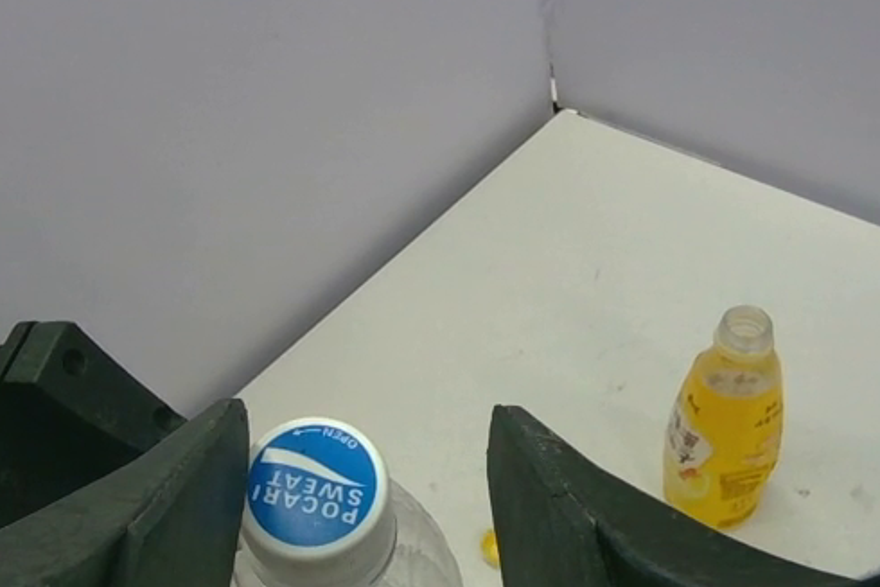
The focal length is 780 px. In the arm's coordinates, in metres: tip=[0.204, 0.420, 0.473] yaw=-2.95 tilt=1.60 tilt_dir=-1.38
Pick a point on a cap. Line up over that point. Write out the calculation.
Cap: at (320, 525)
Spot straight below the gripper: (370, 424)
Gap right in the picture ≈ -0.010 m
Gap up in the picture ≈ -0.019 m
Picture right, in the arm's axes = (cos(yaw), sin(yaw)) = (cos(-2.95), sin(-2.95)) = (-0.982, -0.190)
Picture up, in the arm's axes = (-sin(yaw), cos(yaw)) = (0.190, -0.982)
Move = gap right × picture right + gap up × picture up = -0.010 × (-0.982, -0.190) + (-0.019) × (0.190, -0.982) = (0.006, 0.021) m
Goal = tip + move = (0.204, 0.420) + (0.006, 0.021) = (0.210, 0.441) m
Length of the move = √(0.006² + 0.021²) = 0.022 m
Lined up before the move (within 0.02 m)? 0.022 ≥ 0.02, so no
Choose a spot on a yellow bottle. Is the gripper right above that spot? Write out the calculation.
Yellow bottle: at (726, 415)
Spot straight below the gripper: (370, 424)
Gap right in the picture ≈ 0.137 m
Gap up in the picture ≈ 0.182 m
Picture right, in the arm's axes = (cos(yaw), sin(yaw)) = (cos(-2.95), sin(-2.95)) = (-0.982, -0.190)
Picture up, in the arm's axes = (-sin(yaw), cos(yaw)) = (0.190, -0.982)
Move = gap right × picture right + gap up × picture up = 0.137 × (-0.982, -0.190) + 0.182 × (0.190, -0.982) = (-0.100, -0.205) m
Goal = tip + move = (0.204, 0.420) + (-0.100, -0.205) = (0.104, 0.215) m
Length of the move = √((-0.100)² + (-0.205)²) = 0.228 m
Lined up (within 0.02 m)? 0.228 ≥ 0.02, so no
